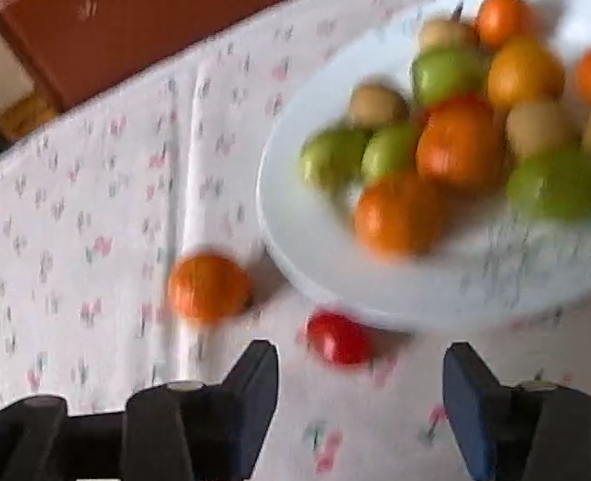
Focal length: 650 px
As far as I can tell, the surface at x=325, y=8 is 40.0 centimeters from the camera.
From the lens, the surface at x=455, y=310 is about 20.9 centimeters away.
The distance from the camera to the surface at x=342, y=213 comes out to 26.8 centimeters.
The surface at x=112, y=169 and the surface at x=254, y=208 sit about 12.9 centimeters from each other.
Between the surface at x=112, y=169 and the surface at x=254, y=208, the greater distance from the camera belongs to the surface at x=112, y=169.
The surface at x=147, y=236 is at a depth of 33.4 centimeters.
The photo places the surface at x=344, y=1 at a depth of 39.6 centimeters.
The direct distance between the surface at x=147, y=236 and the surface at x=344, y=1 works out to 19.3 centimeters.
